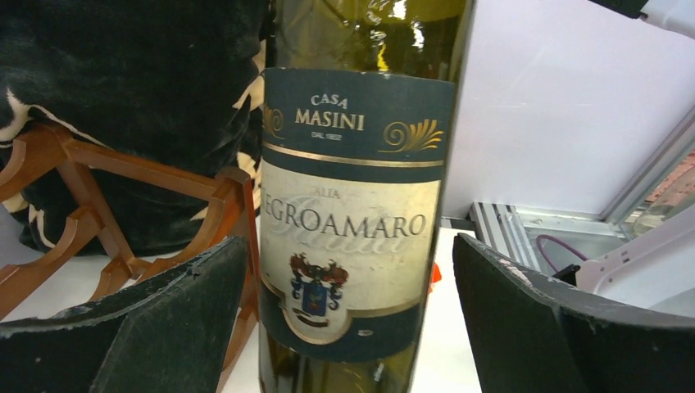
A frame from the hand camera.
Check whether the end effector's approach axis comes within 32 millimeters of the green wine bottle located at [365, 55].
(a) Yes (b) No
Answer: (b)
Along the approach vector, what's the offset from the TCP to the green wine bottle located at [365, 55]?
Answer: 11 millimeters.
